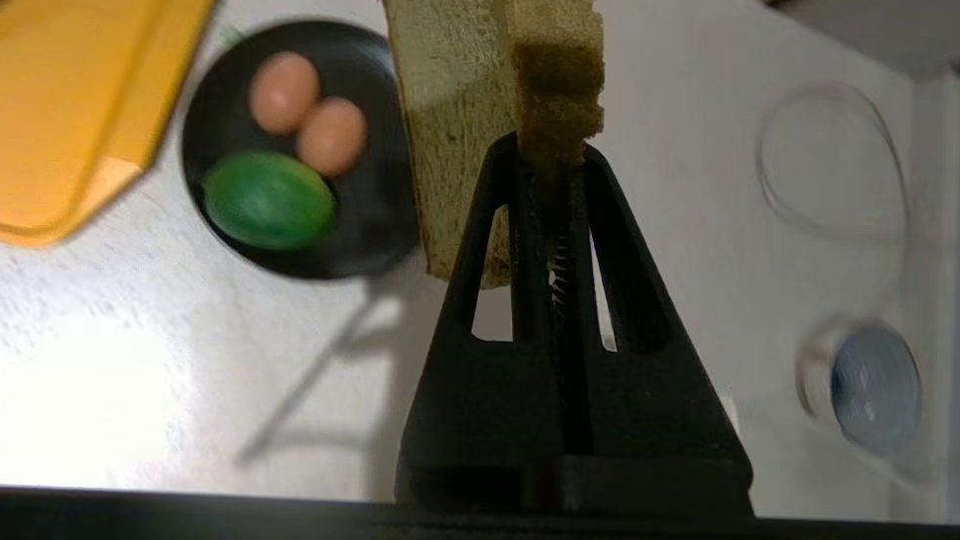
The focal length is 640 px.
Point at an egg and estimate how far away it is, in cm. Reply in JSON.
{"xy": [335, 131], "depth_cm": 42.5}
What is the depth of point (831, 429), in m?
0.57
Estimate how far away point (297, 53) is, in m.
0.44
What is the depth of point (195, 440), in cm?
41.7
